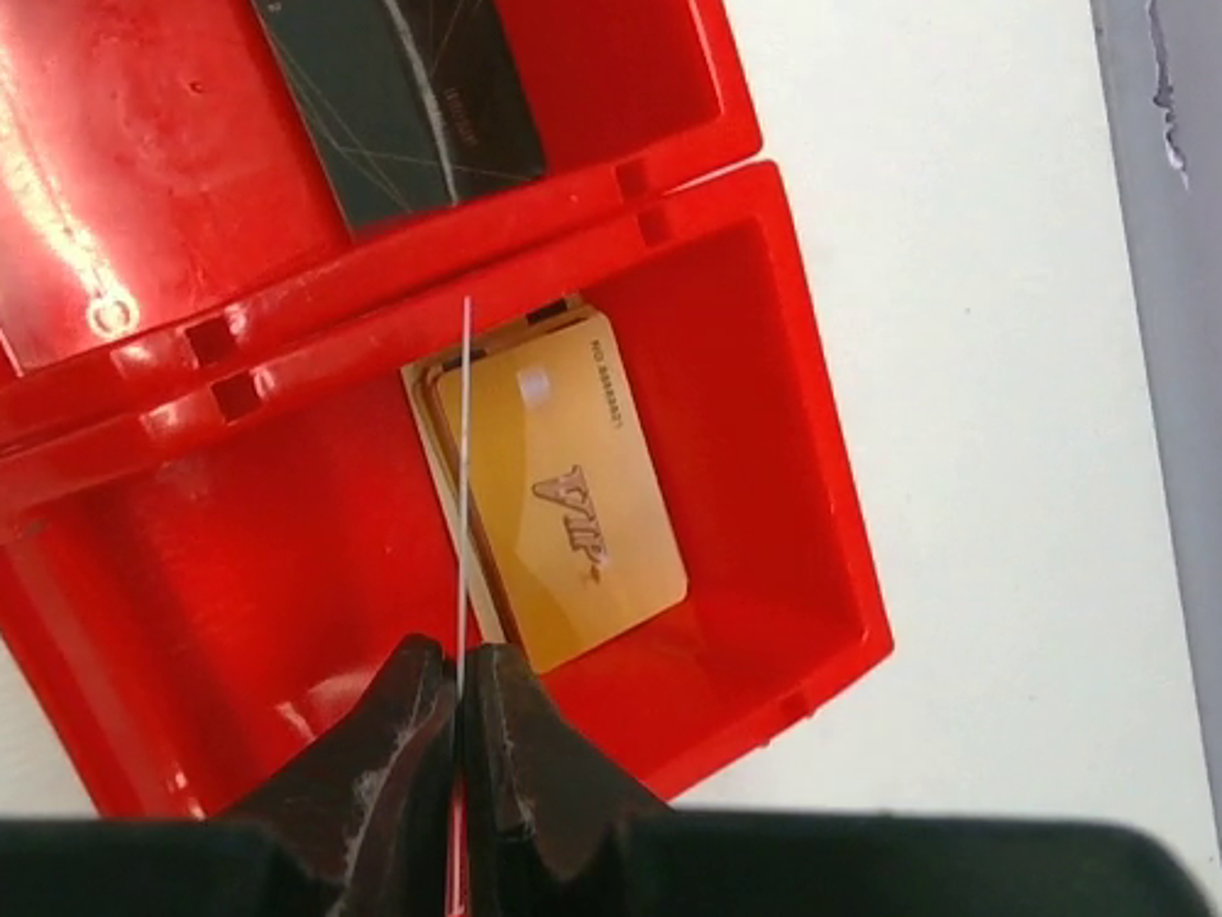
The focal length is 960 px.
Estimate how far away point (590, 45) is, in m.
0.216
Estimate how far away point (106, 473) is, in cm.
16.3
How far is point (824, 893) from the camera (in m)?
0.031
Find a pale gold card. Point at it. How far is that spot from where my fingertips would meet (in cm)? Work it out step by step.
Where the fingertips would meet: at (459, 656), depth ≈ 14.9 cm
Pale gold card: at (575, 541), depth ≈ 26.0 cm
Ahead = object depth - fingertip depth = 26.0 - 14.9 = 11.1 cm
Right of the fingertips ≈ 3.0 cm
Down from the fingertips ≈ -1.7 cm
Distance = √(ahead² + right² + down²) = √(11.1² + 3.0² + (-1.7)²) = 11.6 cm
